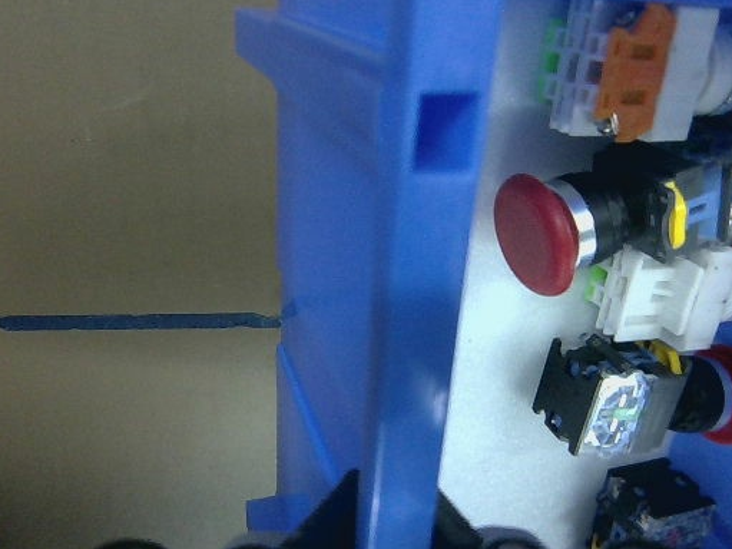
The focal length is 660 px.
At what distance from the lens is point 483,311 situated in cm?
25.7

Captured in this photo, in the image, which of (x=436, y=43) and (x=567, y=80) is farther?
(x=567, y=80)

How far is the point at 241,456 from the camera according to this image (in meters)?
0.42

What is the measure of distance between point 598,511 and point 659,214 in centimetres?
16.3

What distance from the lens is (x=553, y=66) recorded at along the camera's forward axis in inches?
8.61

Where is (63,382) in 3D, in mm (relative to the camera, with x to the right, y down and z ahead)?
(-182, 65, 393)

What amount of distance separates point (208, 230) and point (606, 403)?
218 mm

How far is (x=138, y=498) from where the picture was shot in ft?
1.43

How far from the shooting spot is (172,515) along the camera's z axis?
0.44m

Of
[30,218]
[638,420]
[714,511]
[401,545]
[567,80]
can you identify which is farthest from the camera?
[30,218]

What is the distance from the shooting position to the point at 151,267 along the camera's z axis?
0.36 meters

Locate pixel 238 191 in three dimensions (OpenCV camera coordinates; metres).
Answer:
(-0.068, -0.044, 0.349)

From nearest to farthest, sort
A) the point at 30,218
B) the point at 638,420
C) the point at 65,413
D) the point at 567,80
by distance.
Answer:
the point at 567,80
the point at 638,420
the point at 30,218
the point at 65,413

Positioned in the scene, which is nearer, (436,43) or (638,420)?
(436,43)

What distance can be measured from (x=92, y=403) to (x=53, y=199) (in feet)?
0.43

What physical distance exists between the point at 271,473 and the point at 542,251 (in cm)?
28.0

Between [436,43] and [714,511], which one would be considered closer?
[436,43]

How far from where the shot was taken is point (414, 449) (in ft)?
0.34

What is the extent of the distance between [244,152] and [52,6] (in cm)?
11.2

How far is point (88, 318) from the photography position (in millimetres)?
376

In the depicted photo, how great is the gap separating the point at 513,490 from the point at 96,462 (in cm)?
26.9

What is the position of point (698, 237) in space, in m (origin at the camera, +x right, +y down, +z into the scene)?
(0.109, -0.012, 0.223)

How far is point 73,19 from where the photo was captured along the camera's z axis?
308 millimetres
